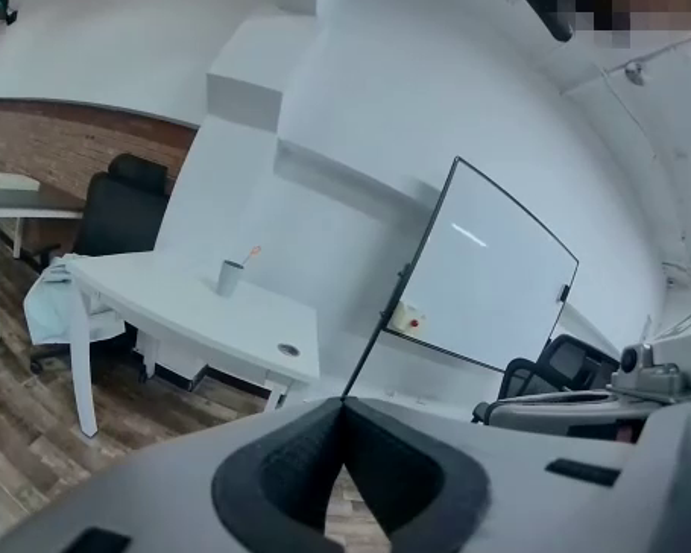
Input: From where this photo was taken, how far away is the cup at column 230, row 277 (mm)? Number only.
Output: 739
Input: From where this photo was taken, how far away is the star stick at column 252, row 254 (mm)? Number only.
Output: 1184
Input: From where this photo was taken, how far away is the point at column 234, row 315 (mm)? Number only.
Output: 667
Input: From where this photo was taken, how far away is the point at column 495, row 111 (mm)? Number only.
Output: 1135
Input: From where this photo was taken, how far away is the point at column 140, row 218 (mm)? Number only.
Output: 964
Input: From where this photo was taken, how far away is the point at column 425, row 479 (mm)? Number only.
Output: 52
